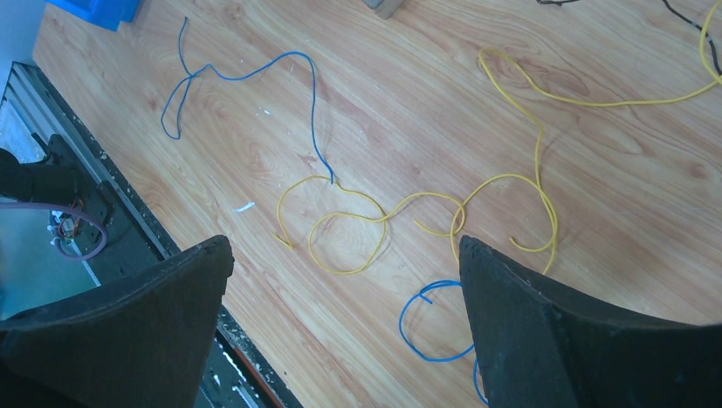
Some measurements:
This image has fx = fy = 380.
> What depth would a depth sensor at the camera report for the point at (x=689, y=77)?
23.2 cm
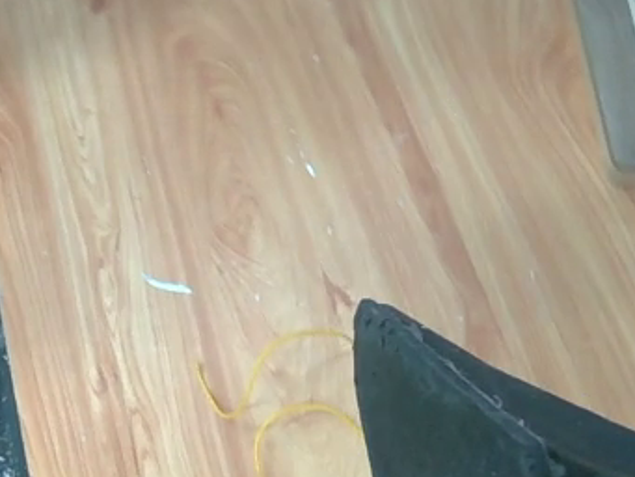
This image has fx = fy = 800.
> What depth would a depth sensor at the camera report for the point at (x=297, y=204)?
46.2 cm
